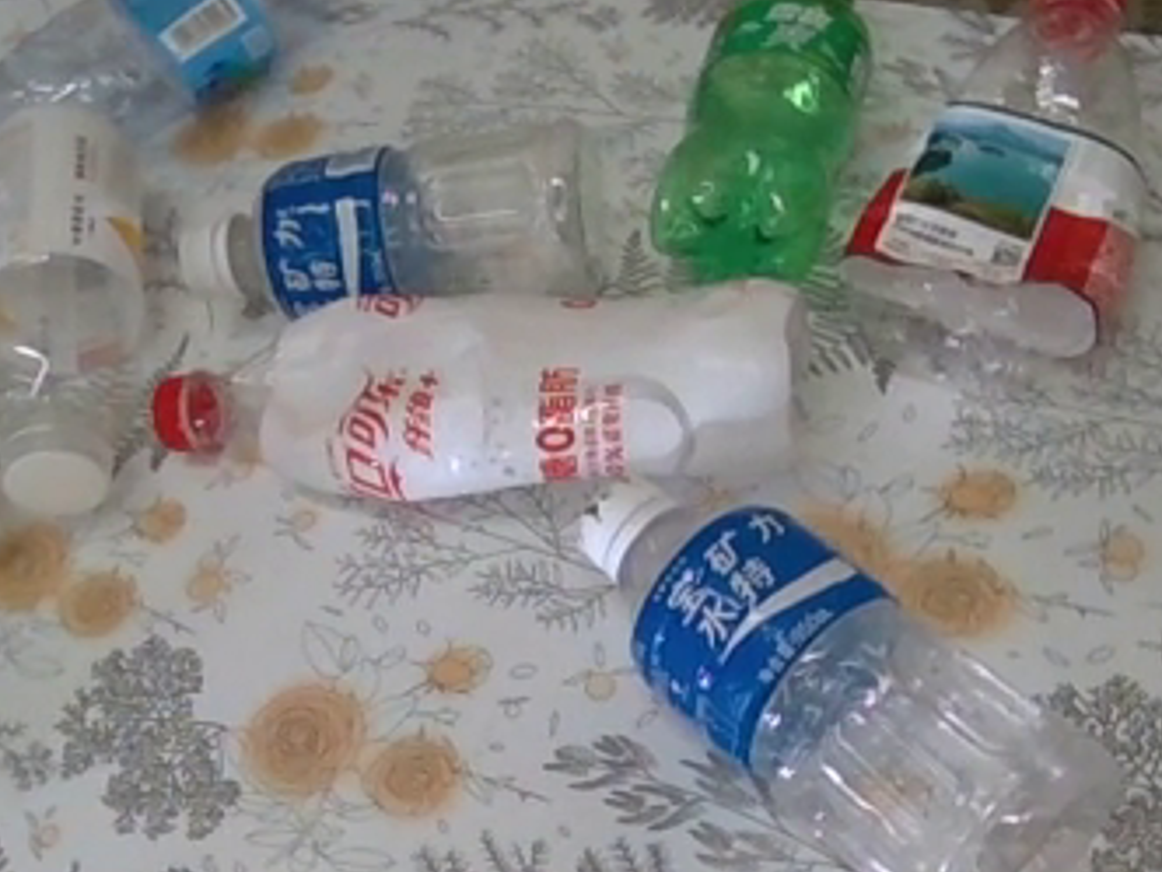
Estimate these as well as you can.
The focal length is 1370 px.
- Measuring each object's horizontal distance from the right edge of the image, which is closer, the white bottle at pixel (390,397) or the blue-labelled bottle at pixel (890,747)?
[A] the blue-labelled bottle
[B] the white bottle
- [A] the blue-labelled bottle
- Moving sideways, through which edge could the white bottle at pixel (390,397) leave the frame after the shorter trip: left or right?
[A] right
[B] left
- [B] left
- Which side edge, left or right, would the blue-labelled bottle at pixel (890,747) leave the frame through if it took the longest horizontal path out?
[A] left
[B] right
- [A] left
